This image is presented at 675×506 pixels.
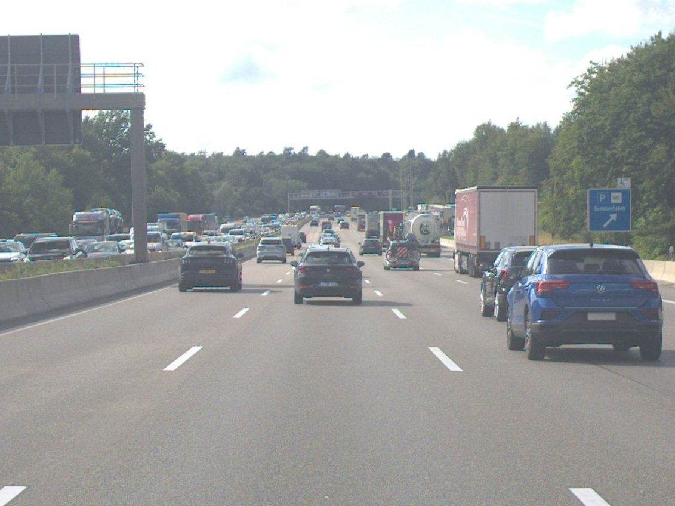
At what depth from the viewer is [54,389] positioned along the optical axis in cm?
2116

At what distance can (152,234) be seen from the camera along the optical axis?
78.7m

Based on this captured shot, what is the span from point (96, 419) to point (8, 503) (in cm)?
565

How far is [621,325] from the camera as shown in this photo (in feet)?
82.4

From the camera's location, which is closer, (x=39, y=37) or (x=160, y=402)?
(x=160, y=402)

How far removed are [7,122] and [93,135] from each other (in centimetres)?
342

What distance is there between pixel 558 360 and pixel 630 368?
1.32 meters

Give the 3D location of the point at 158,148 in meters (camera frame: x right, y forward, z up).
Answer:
(-6.88, 78.77, 3.98)

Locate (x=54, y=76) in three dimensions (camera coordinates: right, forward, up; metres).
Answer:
(-11.06, 80.02, 6.84)

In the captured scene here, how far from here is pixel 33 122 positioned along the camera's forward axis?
80.1 m

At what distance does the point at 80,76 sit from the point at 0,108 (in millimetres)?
3331

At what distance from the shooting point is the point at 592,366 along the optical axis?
25398 mm

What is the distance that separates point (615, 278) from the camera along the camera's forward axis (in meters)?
25.3

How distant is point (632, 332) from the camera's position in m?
25.5

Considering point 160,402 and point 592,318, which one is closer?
point 160,402

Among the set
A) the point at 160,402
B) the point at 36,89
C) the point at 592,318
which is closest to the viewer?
the point at 160,402

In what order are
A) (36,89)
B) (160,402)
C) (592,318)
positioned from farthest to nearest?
(36,89)
(592,318)
(160,402)

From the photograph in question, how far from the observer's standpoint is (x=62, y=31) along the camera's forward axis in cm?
7982

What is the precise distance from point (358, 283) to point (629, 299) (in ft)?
82.4

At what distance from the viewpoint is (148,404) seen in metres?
19.2

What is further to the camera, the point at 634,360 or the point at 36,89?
the point at 36,89

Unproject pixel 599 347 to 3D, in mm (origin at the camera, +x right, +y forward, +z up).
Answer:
(3366, 26215, -1204)

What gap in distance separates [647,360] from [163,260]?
46.4 metres
